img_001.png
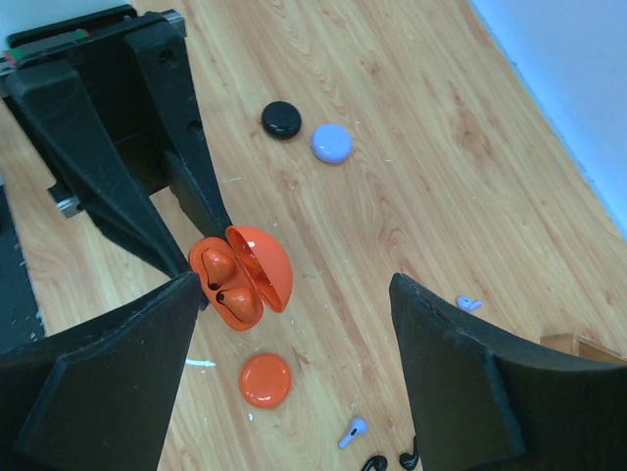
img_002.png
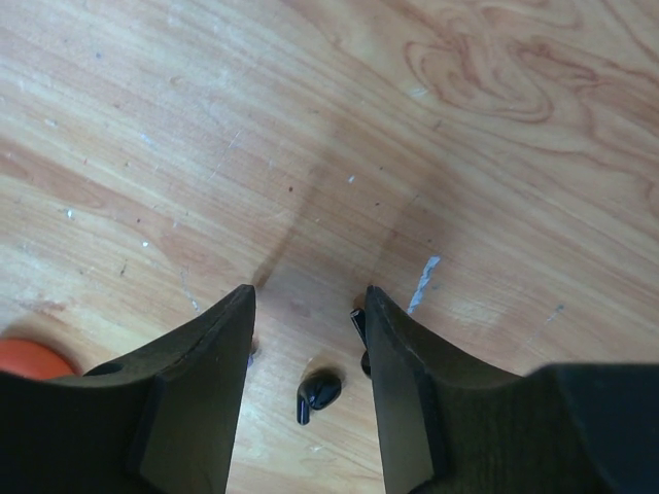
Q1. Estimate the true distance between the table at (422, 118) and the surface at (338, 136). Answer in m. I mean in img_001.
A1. 0.147

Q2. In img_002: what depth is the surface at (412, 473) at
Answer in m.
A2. 0.076

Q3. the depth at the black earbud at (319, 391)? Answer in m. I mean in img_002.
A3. 0.166

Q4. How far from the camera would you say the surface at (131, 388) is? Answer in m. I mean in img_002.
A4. 0.056

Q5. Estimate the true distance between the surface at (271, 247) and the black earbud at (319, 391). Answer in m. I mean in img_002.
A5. 0.066

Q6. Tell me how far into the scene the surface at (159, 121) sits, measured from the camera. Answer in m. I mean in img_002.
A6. 0.129

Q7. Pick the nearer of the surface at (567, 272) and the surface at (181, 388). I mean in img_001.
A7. surface at (181, 388)

